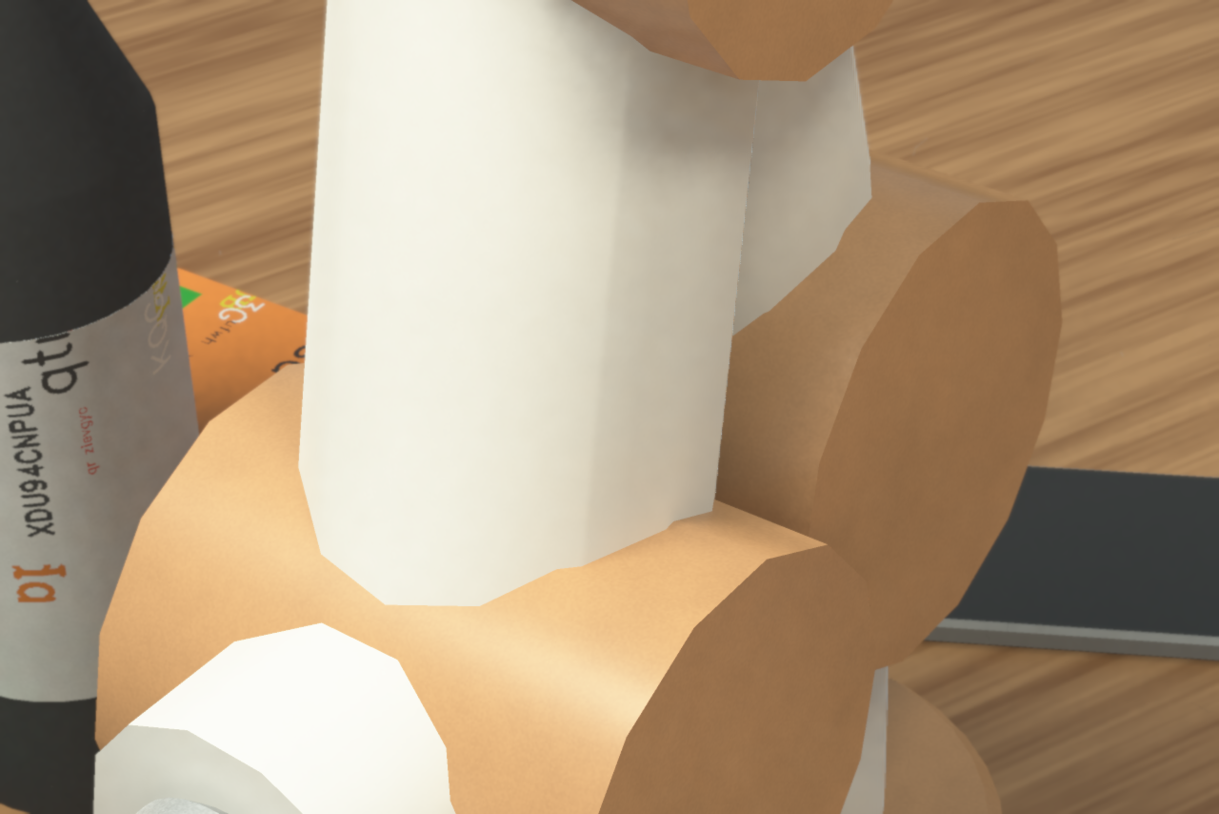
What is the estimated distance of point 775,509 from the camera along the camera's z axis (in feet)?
2.02

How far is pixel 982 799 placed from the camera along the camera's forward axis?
2.482ft

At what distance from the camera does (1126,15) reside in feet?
3.77

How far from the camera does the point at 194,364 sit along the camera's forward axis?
86.1cm

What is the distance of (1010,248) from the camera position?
649mm

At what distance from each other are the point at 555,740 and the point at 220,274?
497mm

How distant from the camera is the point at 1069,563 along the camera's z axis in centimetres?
87.3

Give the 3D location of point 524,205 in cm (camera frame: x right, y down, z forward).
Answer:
(-1.5, -3.5, 54.4)

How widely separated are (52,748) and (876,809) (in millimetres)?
216

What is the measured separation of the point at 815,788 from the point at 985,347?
10.2 centimetres

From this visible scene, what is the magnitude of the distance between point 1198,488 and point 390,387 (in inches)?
15.69

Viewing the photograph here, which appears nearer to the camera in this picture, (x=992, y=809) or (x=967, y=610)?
(x=992, y=809)

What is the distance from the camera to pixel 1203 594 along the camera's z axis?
86.0 centimetres

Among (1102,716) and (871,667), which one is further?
(1102,716)

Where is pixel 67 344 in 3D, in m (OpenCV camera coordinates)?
(-0.127, -0.015, 0.730)

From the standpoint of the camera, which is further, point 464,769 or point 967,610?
point 967,610

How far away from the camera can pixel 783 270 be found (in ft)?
2.01

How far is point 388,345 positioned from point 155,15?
639 millimetres

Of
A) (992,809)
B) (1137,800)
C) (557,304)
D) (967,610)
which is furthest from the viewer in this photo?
(967,610)

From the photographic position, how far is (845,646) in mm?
611

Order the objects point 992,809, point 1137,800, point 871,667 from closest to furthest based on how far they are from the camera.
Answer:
point 871,667
point 992,809
point 1137,800

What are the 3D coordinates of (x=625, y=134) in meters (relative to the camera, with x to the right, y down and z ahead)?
(0.003, -0.048, 0.543)

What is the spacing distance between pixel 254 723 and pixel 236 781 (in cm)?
1.1
